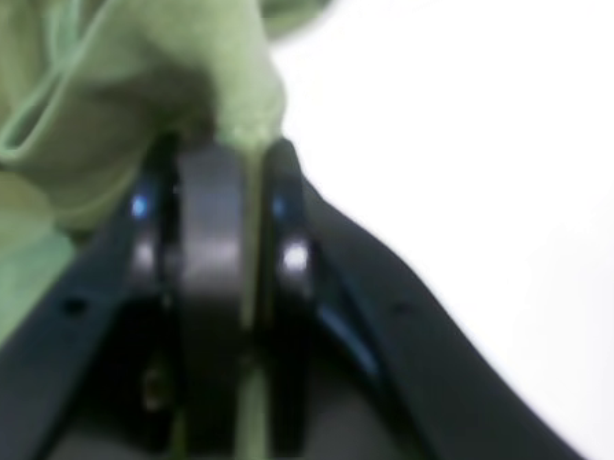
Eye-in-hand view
1. am i right that pixel [355, 253] is further from camera than pixel [383, 210]
no
2. depth from camera for pixel [441, 62]
(in cm) Tell me briefly.
Looking through the camera, pixel [441, 62] is about 27.2 centimetres away.
3. What's the distance between pixel [434, 247] and pixel [441, 62], in cm? Tell me briefly.
Measured point to point, pixel [434, 247] and pixel [441, 62] are 6.5 centimetres apart.
4. what is distance of pixel [583, 322] to the camera
(in cm) Tell me briefly.
The distance from the camera to pixel [583, 322] is 28.0 centimetres.
5. Camera-to-pixel [603, 55] range, in cm? Tell me briefly.
The depth of pixel [603, 55] is 29.0 centimetres.
6. Tell me the distance from the viewpoint to pixel [434, 247]. (in cm) Tell me briefly.
Seen from the camera, pixel [434, 247] lies at a depth of 26.6 centimetres.
